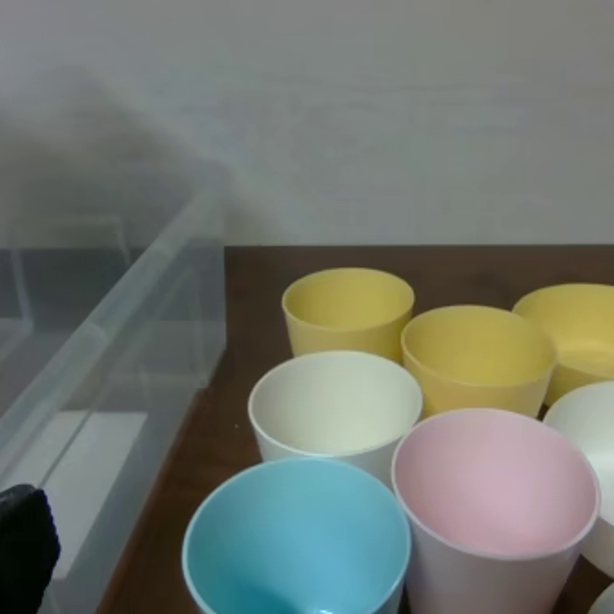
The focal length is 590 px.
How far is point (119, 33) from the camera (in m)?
0.53
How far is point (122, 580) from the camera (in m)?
0.28
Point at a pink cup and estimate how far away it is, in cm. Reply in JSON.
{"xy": [498, 491], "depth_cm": 26.0}
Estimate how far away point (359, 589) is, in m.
0.24
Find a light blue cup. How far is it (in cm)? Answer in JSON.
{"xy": [299, 529], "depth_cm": 24.4}
